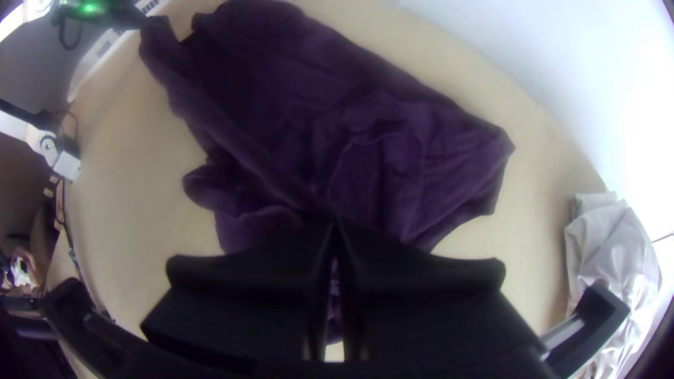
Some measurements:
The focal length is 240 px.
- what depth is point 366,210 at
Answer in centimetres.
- 21.9 cm.
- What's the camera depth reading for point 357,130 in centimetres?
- 24.0 cm.
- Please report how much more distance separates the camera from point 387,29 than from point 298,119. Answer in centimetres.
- 7.9 cm.
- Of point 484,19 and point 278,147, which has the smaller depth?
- Point 278,147.
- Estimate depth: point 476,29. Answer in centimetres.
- 37.8 cm.
